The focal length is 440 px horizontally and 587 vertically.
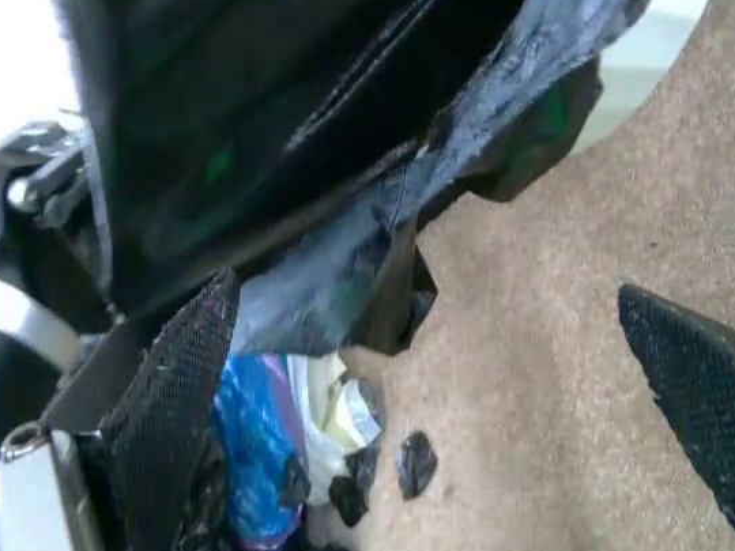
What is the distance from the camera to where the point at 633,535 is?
1.192ft

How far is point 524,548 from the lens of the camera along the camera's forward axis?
430 mm

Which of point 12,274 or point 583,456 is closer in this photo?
point 12,274

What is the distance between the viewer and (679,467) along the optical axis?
355 mm

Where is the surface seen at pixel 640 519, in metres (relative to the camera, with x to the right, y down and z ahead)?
(0.230, 0.154, 0.364)

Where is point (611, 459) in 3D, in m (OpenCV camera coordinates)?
(0.223, 0.126, 0.397)

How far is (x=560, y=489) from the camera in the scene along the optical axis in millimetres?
423

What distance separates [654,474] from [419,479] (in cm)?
27.1

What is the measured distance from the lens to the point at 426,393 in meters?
0.60

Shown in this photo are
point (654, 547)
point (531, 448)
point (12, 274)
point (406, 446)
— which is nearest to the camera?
point (12, 274)

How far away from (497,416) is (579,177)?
9.23 inches

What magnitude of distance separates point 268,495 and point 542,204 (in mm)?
470

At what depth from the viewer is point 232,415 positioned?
0.63 meters

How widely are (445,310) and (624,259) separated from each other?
241 mm

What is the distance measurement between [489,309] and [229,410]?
0.38 meters

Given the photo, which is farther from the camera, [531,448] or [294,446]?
[294,446]

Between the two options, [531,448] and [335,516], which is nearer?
[531,448]

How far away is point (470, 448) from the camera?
1.706 ft

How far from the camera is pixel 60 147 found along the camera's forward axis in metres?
0.20

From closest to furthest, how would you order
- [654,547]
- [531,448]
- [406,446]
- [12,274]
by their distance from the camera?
[12,274] → [654,547] → [531,448] → [406,446]

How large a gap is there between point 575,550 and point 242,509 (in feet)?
1.39

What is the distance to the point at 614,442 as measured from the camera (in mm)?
399

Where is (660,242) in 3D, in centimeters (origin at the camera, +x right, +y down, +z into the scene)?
(28.7, -2.4, 42.5)
